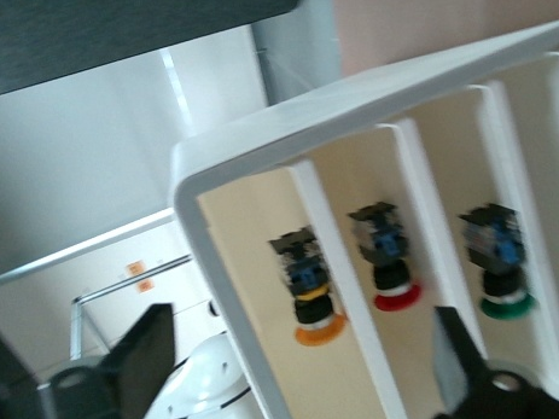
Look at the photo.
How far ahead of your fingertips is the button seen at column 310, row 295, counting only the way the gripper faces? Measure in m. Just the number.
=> 0.154
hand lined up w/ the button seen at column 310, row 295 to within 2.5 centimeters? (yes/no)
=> no
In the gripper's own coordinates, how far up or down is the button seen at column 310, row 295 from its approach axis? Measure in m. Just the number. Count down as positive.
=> 0.046
